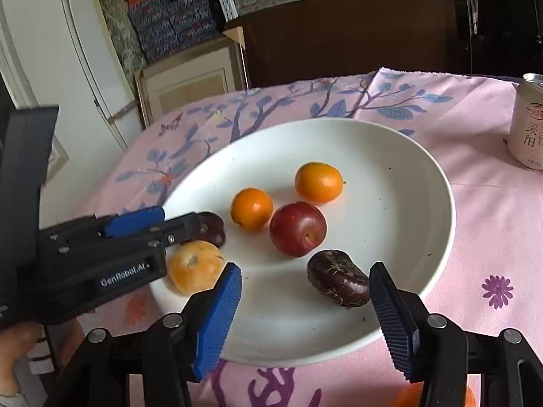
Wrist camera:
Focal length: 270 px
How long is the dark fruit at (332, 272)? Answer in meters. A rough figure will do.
Around 0.04m, longest side.
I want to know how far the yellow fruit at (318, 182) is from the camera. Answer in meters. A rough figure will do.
I'd say 0.22m.
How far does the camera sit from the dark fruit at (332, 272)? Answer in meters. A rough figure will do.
0.16m or so.
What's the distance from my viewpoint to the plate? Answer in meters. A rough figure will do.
The depth is 0.22m.
